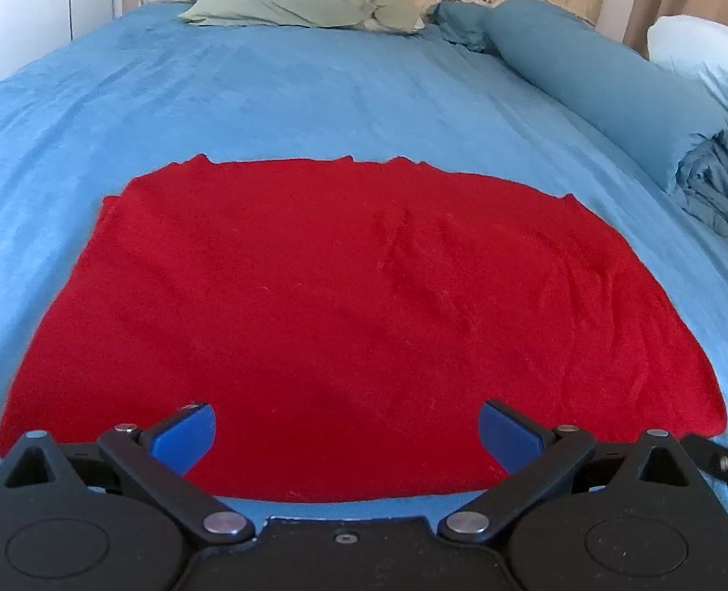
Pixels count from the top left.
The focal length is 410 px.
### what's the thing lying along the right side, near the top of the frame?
a rolled-up blue-grey blanket or bedding

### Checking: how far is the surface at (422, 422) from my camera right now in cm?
19.3

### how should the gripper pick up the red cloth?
Pinch a single edge or corner gently and lift slowly so it doesn't drag the sheet underneath.

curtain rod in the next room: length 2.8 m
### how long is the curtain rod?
2.8 m

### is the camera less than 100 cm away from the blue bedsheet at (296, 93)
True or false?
true

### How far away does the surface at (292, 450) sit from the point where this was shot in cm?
17.1

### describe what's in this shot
A black gripper with blue finger pads is in front of a red piece of fabric spread out on a bed with a blue sheet, with pillows and rolled bedding behind.

